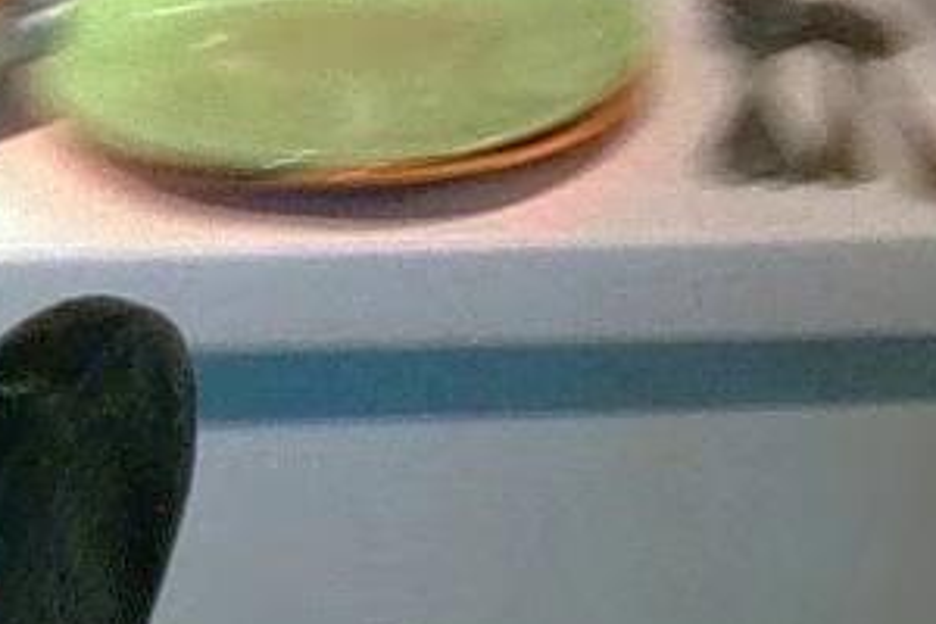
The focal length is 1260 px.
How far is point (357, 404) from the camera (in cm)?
38.4
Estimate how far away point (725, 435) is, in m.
0.394
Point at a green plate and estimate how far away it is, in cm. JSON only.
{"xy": [223, 67], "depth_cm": 46.2}
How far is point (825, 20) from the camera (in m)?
0.523
